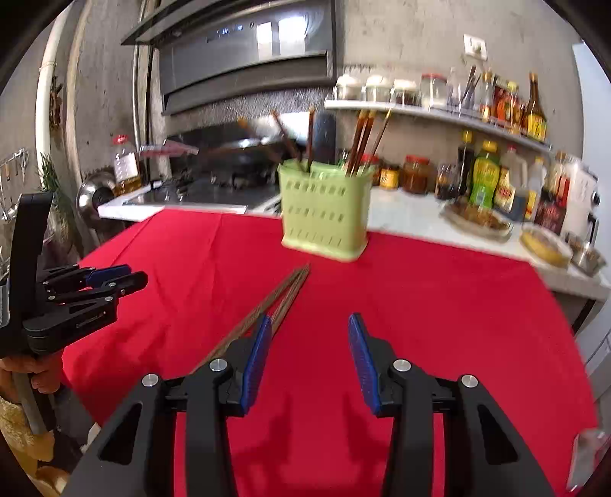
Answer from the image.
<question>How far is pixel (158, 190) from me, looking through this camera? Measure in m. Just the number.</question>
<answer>0.843</answer>
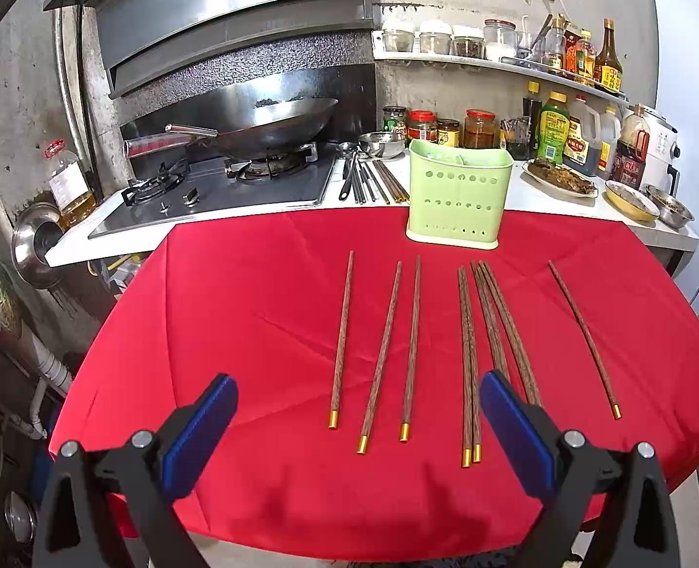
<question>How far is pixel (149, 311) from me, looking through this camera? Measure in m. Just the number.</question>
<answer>0.364</answer>
